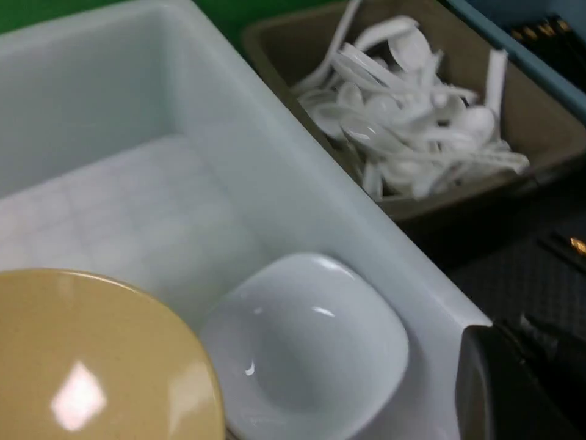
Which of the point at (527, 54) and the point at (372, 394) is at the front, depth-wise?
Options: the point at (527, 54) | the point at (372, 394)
the point at (372, 394)
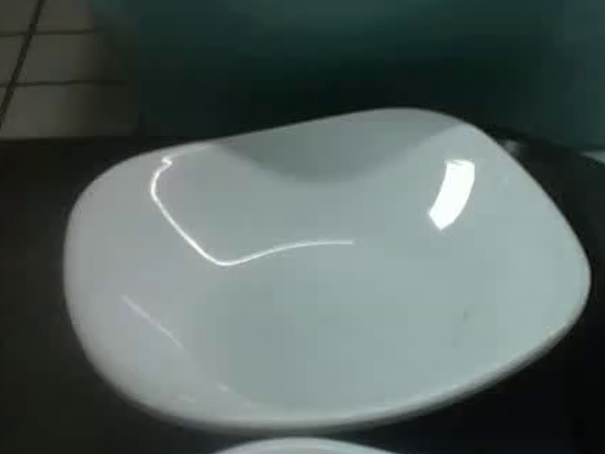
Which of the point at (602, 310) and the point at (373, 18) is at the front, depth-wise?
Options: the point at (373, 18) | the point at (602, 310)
the point at (602, 310)
